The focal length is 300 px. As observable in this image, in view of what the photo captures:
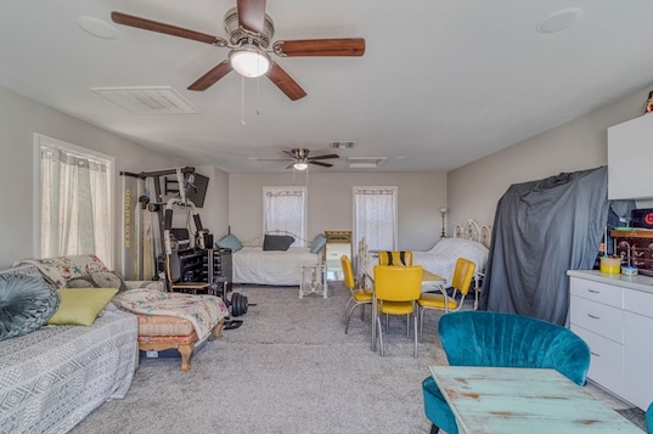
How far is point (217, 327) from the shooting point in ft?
10.7

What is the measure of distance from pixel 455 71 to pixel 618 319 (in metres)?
2.16

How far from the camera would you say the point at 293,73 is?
7.54 feet

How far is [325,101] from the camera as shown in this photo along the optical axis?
9.31 ft

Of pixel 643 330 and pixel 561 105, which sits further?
pixel 561 105

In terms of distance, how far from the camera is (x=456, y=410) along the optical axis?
0.97 meters

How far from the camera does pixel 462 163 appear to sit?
19.3 ft

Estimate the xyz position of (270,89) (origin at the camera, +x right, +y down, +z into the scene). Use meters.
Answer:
(-0.49, -1.10, 2.58)

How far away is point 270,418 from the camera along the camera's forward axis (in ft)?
6.42

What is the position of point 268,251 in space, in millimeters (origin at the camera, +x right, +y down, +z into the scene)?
(-1294, 760, 6486)

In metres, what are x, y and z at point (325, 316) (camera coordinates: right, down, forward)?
(-0.02, 1.42, 4.15)

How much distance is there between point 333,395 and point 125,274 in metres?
3.41

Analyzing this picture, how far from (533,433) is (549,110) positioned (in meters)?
3.24

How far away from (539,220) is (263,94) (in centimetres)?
315

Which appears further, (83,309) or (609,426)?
(83,309)

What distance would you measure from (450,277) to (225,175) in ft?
17.0

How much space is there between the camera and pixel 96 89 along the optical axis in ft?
8.39

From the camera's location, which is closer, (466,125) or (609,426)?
(609,426)

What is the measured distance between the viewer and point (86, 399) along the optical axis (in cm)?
194

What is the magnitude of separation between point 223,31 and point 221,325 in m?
2.89

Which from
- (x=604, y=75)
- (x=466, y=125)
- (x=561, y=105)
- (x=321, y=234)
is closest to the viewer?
(x=604, y=75)

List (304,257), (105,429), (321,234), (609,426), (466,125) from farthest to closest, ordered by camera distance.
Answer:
(321,234)
(304,257)
(466,125)
(105,429)
(609,426)

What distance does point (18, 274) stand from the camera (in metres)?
2.24
